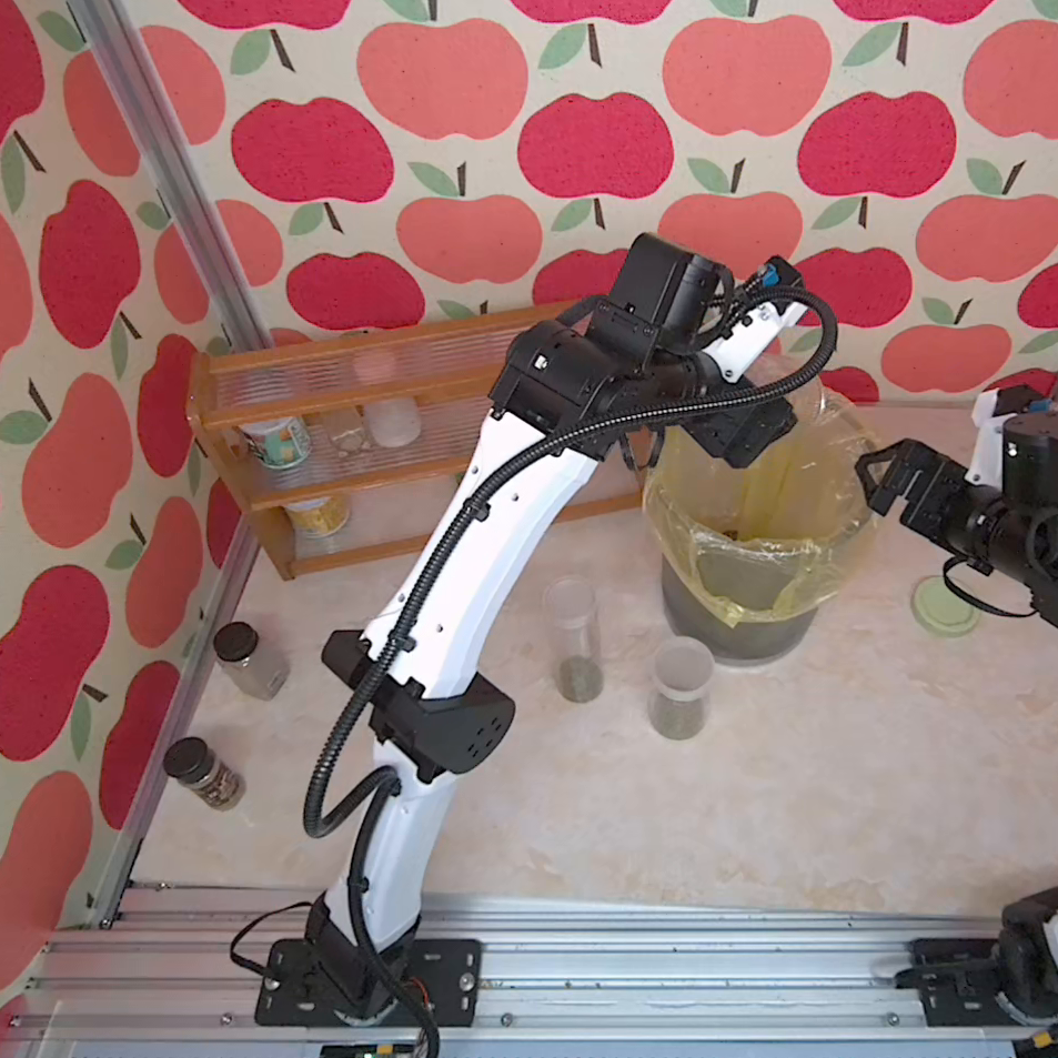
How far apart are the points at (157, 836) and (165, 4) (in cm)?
85.9
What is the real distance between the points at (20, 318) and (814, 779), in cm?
90.0
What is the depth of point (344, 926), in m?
0.639
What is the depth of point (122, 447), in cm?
89.9
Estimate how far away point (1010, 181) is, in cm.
100.0
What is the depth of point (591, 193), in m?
1.017
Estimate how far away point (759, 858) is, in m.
0.830
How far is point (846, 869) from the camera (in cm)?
82.0
